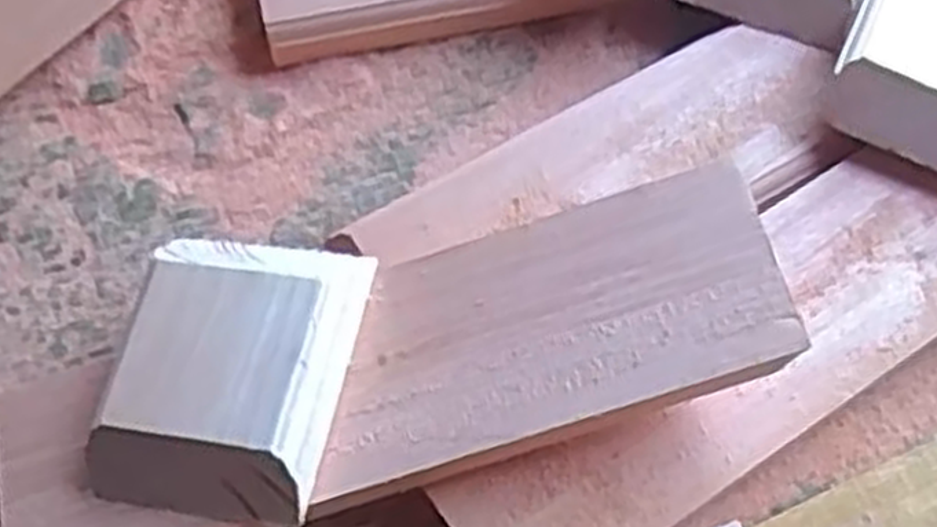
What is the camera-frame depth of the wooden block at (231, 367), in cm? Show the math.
Edge pixels: (265, 246), (189, 516)
Actual size across the line of sight ≈ 13.3 cm
Size in pixels = √((265 - 189)² + (516 - 246)²) = 280 px
Focal length ≈ 1110 px
Distance = focal length · actual size / size in pixels = 1110 · 13.3 / 280 = 52.7 cm
